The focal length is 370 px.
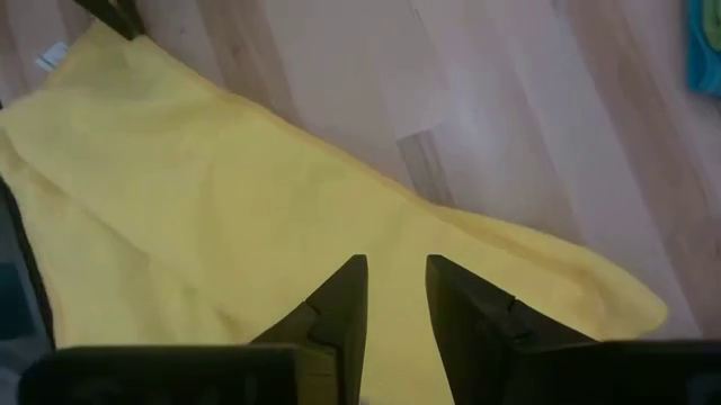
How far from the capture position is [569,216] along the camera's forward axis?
22.4cm

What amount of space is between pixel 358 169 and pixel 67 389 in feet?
0.645

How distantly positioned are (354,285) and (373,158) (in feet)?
0.500

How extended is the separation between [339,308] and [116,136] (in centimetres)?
22.9

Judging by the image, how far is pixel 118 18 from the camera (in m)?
0.232

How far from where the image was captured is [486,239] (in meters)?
0.223

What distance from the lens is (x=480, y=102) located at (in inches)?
9.02

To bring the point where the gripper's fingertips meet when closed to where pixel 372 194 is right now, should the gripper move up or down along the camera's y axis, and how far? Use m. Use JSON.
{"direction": "up", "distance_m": 0.025}

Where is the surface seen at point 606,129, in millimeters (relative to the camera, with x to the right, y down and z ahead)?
(154, -47, 228)

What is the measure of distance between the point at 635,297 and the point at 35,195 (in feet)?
1.232

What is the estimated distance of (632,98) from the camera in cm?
22.9

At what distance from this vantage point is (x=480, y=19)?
233 mm

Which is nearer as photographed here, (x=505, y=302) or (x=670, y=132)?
(x=505, y=302)

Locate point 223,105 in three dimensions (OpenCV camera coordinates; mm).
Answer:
(-88, -63, 231)

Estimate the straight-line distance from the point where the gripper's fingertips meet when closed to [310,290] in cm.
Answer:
12.5

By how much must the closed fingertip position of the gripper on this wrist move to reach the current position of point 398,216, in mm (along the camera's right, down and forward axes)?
(12, -11, 115)

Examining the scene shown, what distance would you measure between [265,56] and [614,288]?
0.259 metres

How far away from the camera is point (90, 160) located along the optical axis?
0.752ft

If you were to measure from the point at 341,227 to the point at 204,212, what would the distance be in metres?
0.086

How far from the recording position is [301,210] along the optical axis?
0.225 m

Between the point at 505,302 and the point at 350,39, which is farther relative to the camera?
the point at 350,39

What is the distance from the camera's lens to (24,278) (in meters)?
0.223

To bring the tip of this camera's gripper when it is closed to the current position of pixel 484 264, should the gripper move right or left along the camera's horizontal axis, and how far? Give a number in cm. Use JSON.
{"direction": "right", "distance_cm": 6.4}

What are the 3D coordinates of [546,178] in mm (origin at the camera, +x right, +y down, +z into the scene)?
(115, -16, 226)
